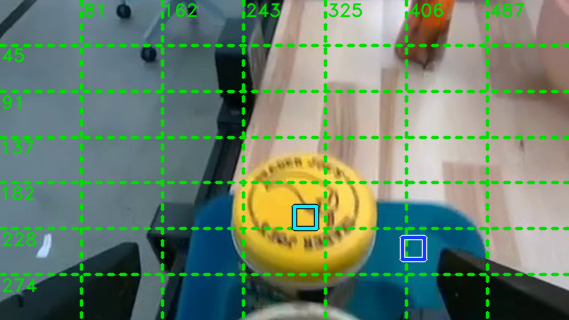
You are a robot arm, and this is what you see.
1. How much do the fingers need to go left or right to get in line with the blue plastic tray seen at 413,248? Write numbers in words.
Right by seven centimetres.
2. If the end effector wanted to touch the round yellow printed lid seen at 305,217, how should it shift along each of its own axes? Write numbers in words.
Right by one centimetre / up by zero centimetres / forward by three centimetres.
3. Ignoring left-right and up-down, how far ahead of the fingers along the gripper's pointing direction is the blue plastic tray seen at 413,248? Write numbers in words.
Eight centimetres.
